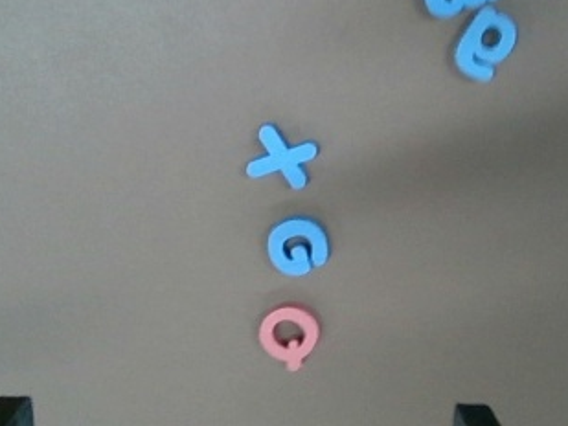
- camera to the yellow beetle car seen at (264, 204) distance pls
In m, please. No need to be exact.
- Not found.
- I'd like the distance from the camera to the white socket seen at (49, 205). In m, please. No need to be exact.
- Not in this picture.
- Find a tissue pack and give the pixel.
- Can't see any tissue pack.
